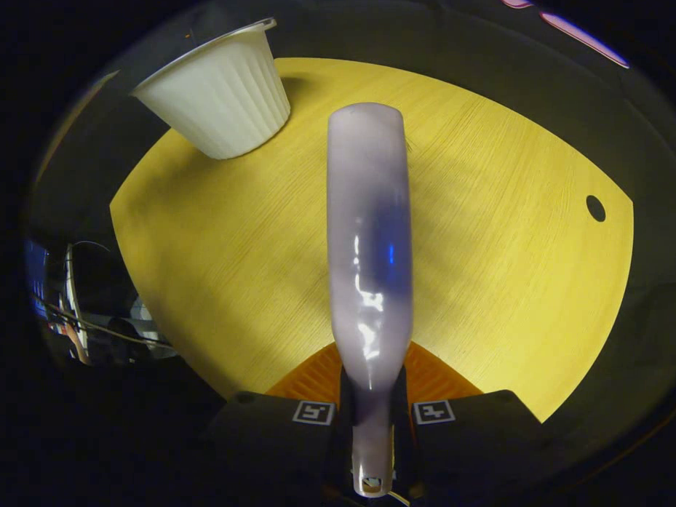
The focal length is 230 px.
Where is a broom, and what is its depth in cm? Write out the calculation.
Pixel: (368, 238)
Opposite edges: (329, 303), (412, 300)
Apparent span = √((412 − 329)² + (303 − 300)²) = 83 px
True span ≈ 3.7 cm
Distance from the camera = focal length × true span / apparent span = 230 × 3.7 / 83 = 10.3 cm
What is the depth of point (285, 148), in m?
0.270
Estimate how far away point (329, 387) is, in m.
0.084
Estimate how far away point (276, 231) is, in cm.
24.4
